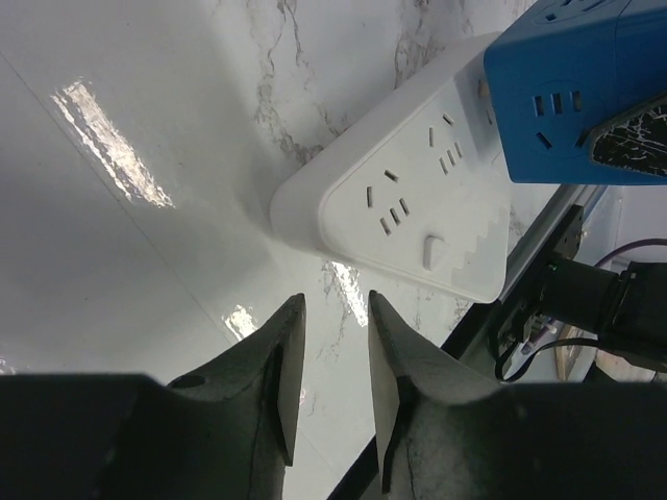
Give the depth of the spot at pixel [84, 218] relative to the camera. [centimeters] Use a full sentence.
In camera coordinates, the spot at pixel [84, 218] has a depth of 11.5 cm.

From this vantage point, how far off is the spot at pixel [348, 299] in centimeters? Use a full sentence.
From the viewpoint of this photo, the spot at pixel [348, 299] is 21.2 cm away.

Say the depth of the spot at pixel [60, 83]. [centimeters] Use a full sentence.
Seen from the camera, the spot at pixel [60, 83] lies at a depth of 10.2 cm.

If I'm looking through this camera, how far away is the spot at pixel [497, 138] in centimeters? Use a full sentence.
Relative to the camera, the spot at pixel [497, 138] sits at a depth of 20.2 cm.

By how much does the camera's distance to the spot at pixel [349, 277] exceed its distance to the spot at pixel [118, 333] in centimeters? Use a full sentence.
The camera's distance to the spot at pixel [349, 277] is greater than its distance to the spot at pixel [118, 333] by 7.7 cm.

how far apart the spot at pixel [84, 218] and the spot at pixel [349, 277]
[centimeters] Use a full sentence.
distance from the spot at pixel [84, 218] to the spot at pixel [349, 277] is roughly 12.3 cm

Is the spot at pixel [178, 72] out past 20 cm from the camera? Reply YES or NO.
NO.

